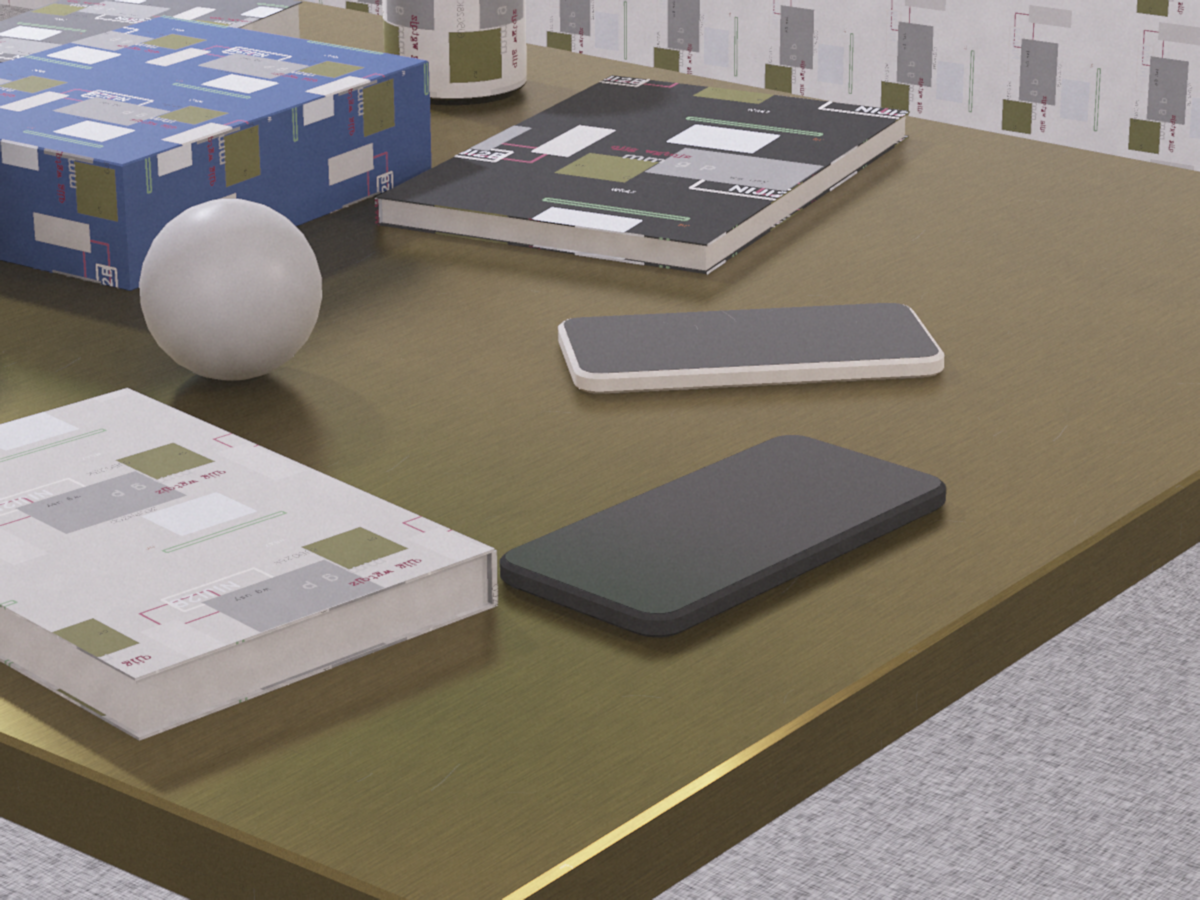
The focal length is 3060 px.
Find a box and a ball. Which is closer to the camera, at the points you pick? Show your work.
Box: pixel (193, 137), depth ≈ 131.1 cm
Ball: pixel (230, 289), depth ≈ 115.0 cm
Comparison: 115.0 < 131.1
Closer to the camera: ball
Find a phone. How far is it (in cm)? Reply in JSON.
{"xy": [721, 534], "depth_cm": 102.7}
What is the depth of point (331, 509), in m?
1.016
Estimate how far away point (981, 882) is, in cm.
250.4
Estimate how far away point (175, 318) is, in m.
1.157
